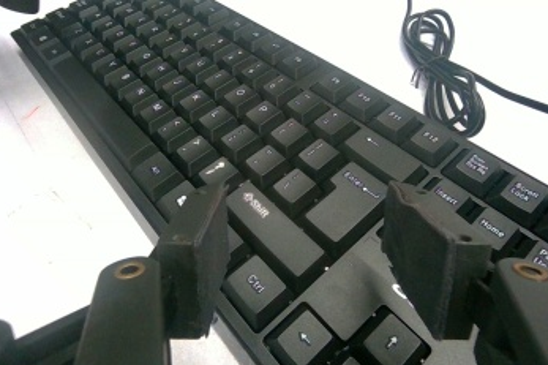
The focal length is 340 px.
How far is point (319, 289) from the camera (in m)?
0.12
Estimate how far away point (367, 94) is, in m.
0.17
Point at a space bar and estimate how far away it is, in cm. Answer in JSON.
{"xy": [128, 142], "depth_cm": 16.8}
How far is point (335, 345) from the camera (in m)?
0.11
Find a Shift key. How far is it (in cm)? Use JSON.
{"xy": [289, 250], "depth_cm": 12.7}
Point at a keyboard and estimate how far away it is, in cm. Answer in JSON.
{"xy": [202, 103], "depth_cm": 17.7}
